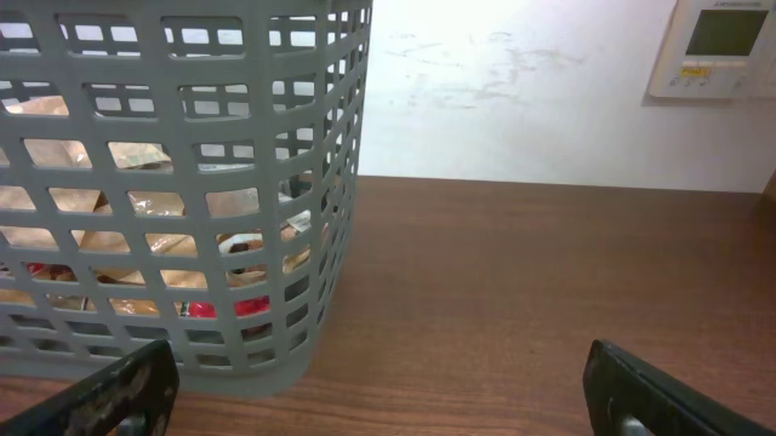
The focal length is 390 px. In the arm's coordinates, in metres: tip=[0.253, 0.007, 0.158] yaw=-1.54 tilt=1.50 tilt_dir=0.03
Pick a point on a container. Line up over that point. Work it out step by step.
Container: at (182, 182)
Spot straight below the gripper: below the image
Offset right in the image ~ -0.089 m
Offset up in the image ~ 0.089 m
Image right, in the arm's axes = (cos(yaw), sin(yaw)) = (cos(-1.54), sin(-1.54)) = (0.031, -1.000)
Image up, in the arm's axes = (-sin(yaw), cos(yaw)) = (1.000, 0.031)
Move = offset right * image right + offset up * image up = -0.089 * (0.031, -1.000) + 0.089 * (1.000, 0.031) = (0.086, 0.092) m
Goal = tip + move = (0.253, 0.007) + (0.086, 0.092) = (0.339, 0.099) m
Length of the move = sqrt(0.086**2 + 0.092**2) = 0.126 m
Lined up before the move (within 0.02 m)? 0.126 >= 0.02, so no
